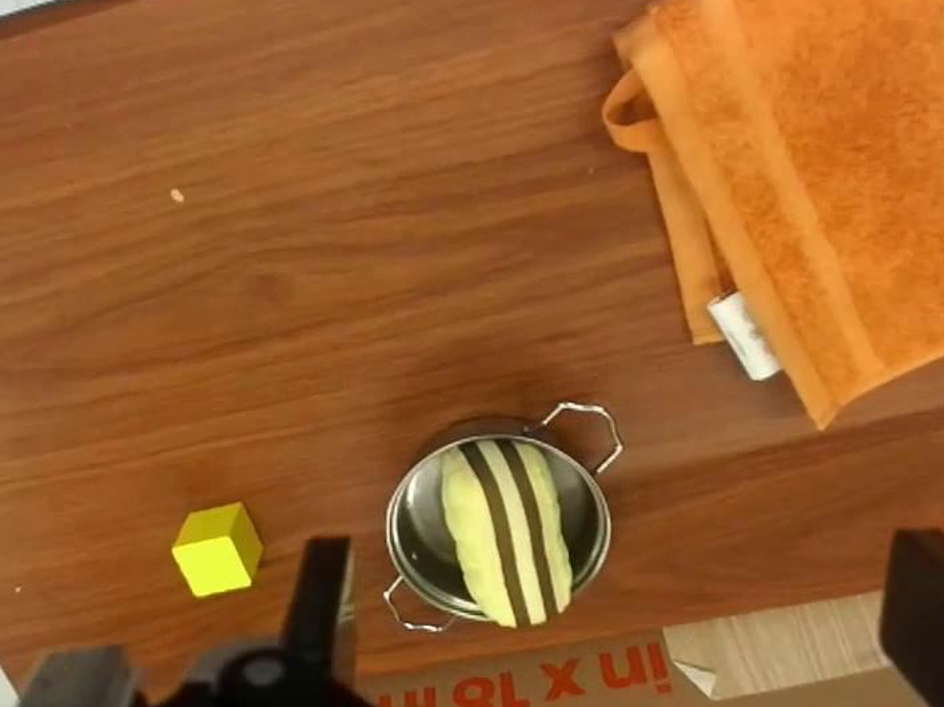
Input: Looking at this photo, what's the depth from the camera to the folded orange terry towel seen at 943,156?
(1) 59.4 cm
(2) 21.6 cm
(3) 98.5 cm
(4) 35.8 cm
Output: 4
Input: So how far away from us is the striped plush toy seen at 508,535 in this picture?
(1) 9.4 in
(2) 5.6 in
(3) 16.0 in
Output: 3
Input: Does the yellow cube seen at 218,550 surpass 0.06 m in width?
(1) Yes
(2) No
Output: 2
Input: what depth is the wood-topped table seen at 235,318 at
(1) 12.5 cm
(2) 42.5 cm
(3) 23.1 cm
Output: 2
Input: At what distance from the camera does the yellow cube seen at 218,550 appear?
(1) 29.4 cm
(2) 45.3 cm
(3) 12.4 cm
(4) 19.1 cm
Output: 2
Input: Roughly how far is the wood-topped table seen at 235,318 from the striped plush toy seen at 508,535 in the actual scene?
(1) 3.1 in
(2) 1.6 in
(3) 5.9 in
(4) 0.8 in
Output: 3
